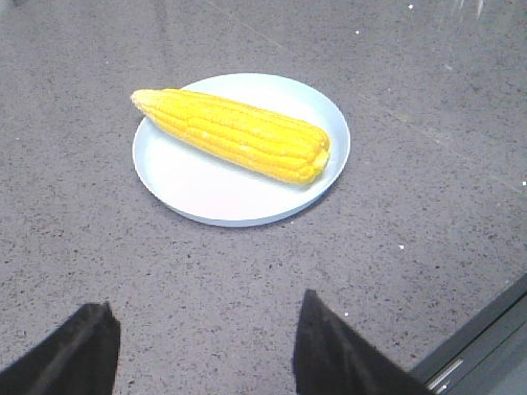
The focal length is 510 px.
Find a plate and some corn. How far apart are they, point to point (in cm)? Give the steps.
Plate: pixel (213, 191), depth ≈ 42.0 cm
Corn: pixel (270, 142), depth ≈ 39.5 cm
Difference in the image plane ≈ 5.6 cm
Depth difference = 42.0 - 39.5 = 2.5 cm
Total distance = √(difference in the image plane² + depth difference²) = √(5.6² + 2.5²) = 6.1 cm
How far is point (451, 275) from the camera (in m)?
0.356
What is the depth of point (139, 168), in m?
0.425
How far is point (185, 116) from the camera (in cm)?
42.4
